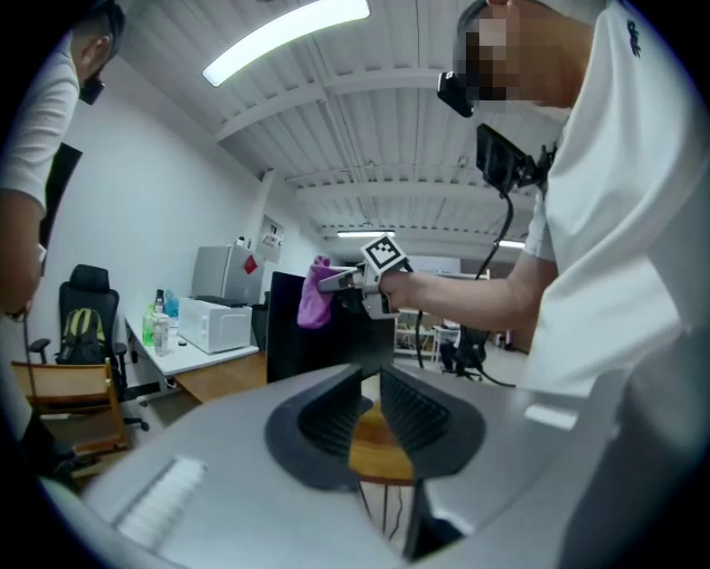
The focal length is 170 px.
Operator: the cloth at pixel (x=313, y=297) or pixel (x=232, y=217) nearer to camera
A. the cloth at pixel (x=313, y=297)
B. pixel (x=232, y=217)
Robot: A. the cloth at pixel (x=313, y=297)
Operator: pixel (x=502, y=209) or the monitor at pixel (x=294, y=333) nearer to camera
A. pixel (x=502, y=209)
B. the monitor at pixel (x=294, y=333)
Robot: B. the monitor at pixel (x=294, y=333)
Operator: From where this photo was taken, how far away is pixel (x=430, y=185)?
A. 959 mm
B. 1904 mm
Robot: B. 1904 mm
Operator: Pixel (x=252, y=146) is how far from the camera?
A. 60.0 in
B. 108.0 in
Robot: A. 60.0 in
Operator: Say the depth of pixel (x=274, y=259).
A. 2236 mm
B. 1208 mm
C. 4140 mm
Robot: A. 2236 mm
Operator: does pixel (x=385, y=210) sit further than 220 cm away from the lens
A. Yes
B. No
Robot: A. Yes
